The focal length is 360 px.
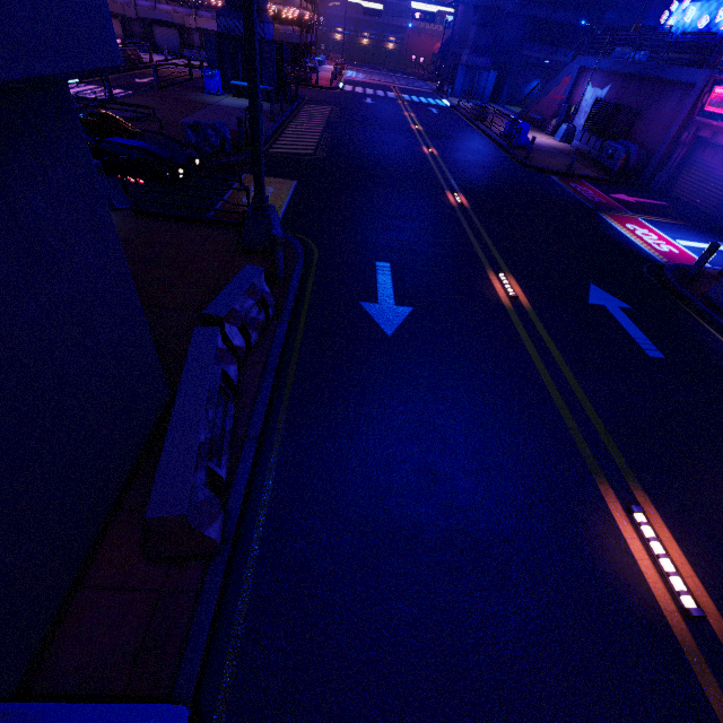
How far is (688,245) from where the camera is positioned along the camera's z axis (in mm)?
12930

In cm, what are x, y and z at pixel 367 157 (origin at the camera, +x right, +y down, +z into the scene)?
(28, -916, 1623)

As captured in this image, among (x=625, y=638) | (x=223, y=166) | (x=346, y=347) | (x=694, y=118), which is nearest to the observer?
(x=625, y=638)

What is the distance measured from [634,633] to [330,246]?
868cm

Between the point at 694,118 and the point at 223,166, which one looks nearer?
the point at 223,166

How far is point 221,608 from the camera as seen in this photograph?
133 inches

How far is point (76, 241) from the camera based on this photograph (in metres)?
2.81

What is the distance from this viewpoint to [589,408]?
19.7 feet

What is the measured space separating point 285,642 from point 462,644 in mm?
1652

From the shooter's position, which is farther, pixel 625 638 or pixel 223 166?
pixel 223 166

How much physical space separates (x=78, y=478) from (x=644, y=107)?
2842 centimetres

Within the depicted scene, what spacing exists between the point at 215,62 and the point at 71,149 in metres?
26.0

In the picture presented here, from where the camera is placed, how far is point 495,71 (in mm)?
37406

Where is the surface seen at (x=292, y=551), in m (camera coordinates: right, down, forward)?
(-0.73, 2.01, 3.81)

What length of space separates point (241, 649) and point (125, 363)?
288 cm

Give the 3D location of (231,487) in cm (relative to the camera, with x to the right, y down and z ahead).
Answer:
(-146, 141, 404)

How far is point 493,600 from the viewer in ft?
12.2

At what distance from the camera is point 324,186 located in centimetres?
1254

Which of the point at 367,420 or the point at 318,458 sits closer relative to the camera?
the point at 318,458

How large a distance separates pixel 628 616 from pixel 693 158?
2235cm

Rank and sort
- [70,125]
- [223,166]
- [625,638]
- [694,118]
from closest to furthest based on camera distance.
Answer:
[70,125]
[625,638]
[223,166]
[694,118]

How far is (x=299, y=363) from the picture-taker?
5.92m

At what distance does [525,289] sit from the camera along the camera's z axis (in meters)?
8.84
